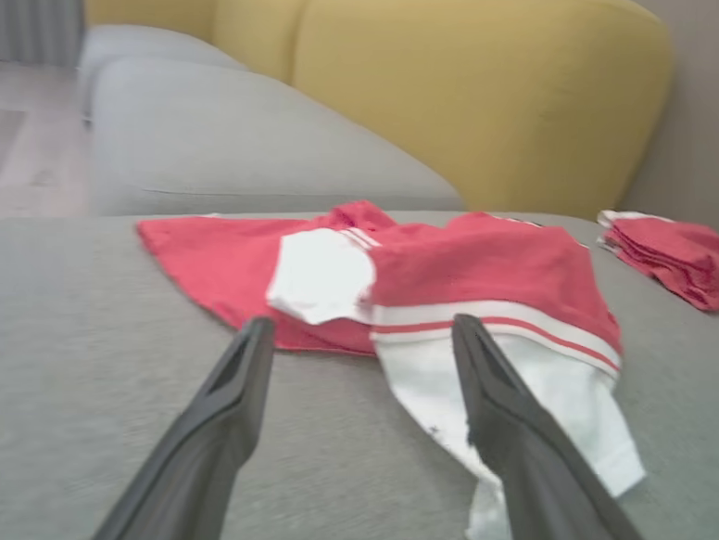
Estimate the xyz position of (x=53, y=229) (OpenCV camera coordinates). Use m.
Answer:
(-0.218, -0.029, 0.319)

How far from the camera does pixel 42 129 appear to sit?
5.603 feet

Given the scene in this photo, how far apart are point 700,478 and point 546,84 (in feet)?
2.04

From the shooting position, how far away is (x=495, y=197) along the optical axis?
30.71 inches

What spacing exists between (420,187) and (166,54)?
4.160 ft

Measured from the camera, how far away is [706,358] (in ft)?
1.07

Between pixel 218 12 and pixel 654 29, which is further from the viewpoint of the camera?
pixel 218 12

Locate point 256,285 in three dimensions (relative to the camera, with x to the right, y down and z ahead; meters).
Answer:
(-0.062, 0.009, 0.271)

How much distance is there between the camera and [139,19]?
2339mm

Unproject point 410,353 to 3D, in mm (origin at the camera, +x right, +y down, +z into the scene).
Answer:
(24, 39, 209)

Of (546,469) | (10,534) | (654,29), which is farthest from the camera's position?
(654,29)

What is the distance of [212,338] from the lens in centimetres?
23.3

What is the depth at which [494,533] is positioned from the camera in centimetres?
16.8

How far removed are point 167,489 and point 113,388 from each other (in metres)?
0.16

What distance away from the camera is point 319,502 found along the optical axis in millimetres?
167

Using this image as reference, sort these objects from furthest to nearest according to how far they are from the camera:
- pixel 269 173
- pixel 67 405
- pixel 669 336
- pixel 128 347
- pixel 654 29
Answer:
pixel 654 29, pixel 269 173, pixel 669 336, pixel 128 347, pixel 67 405

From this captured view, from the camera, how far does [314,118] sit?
934mm

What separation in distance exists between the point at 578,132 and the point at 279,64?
1.20 metres

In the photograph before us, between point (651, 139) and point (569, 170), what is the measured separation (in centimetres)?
21.9

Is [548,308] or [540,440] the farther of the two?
[548,308]

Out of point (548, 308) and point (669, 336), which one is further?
point (669, 336)

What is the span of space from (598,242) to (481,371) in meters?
0.49

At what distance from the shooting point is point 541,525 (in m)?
0.06
